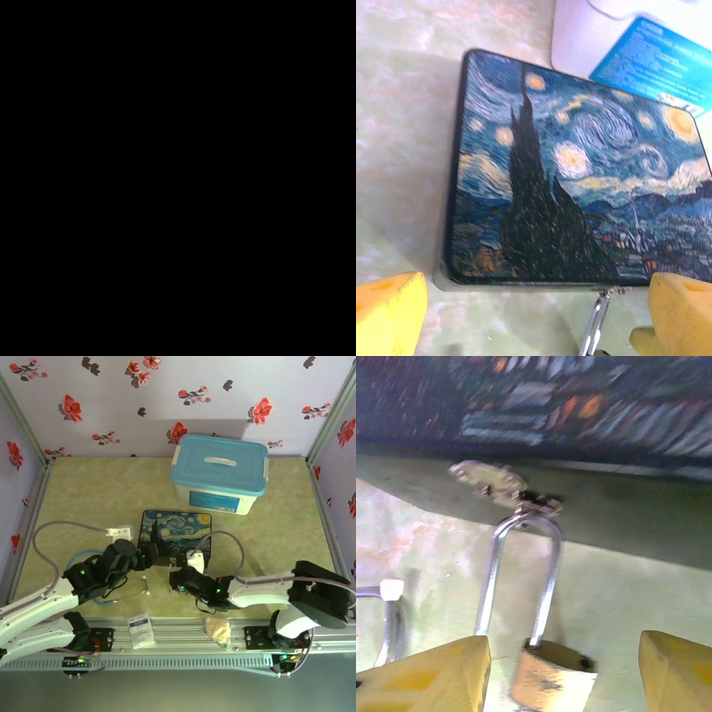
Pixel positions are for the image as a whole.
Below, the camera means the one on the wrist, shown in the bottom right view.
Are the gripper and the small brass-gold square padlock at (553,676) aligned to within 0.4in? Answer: Nope
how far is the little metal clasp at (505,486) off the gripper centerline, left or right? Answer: Left: 0.6in
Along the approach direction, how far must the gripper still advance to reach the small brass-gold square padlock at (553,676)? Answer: 0.3in
